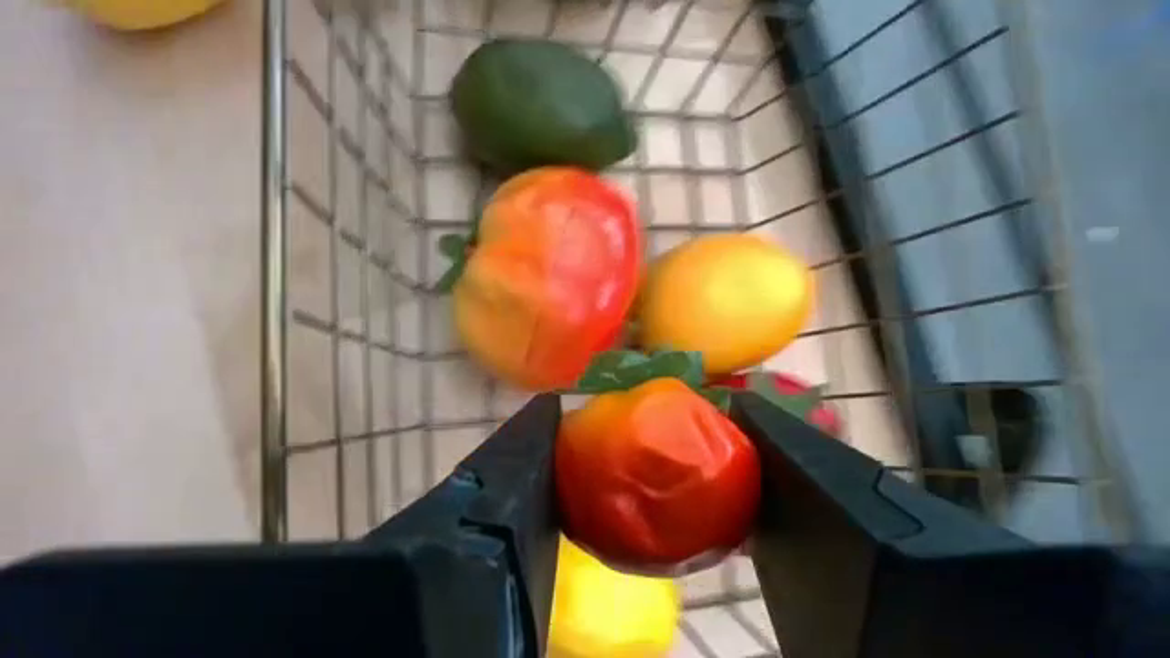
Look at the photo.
Input: closer to camera: the red-orange fruit or the orange?
Output: the red-orange fruit
Input: Which of these is closer to the viewer: the avocado or the red tomato?
Output: the red tomato
Input: How wide does the hand have to open to take the red-orange fruit?
Output: 5.7 cm
